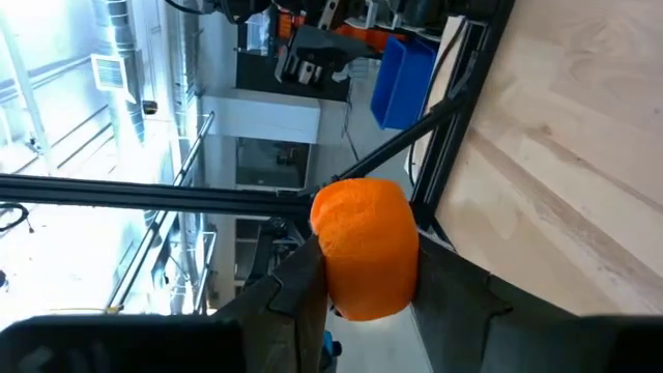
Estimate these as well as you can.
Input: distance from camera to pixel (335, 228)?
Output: 8.8 centimetres
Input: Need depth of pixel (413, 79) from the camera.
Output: 209.8 centimetres
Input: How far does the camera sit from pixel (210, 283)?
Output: 558.4 centimetres
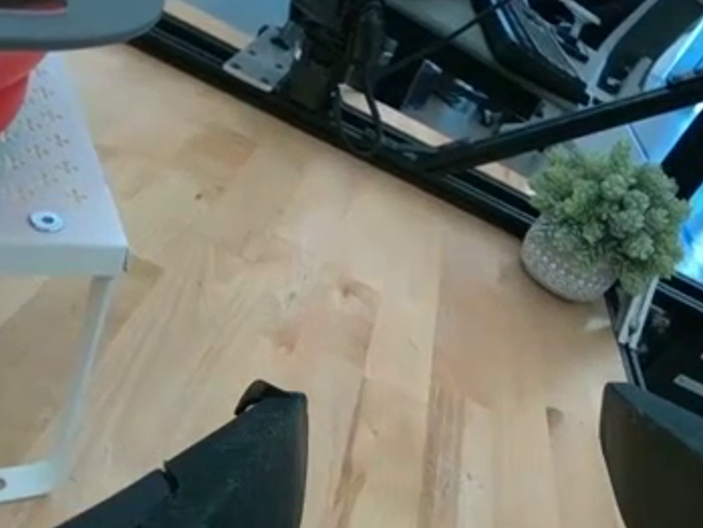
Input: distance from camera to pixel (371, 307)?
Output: 47.3 centimetres
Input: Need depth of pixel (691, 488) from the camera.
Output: 7.5 centimetres
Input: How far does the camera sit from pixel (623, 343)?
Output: 59.4 centimetres
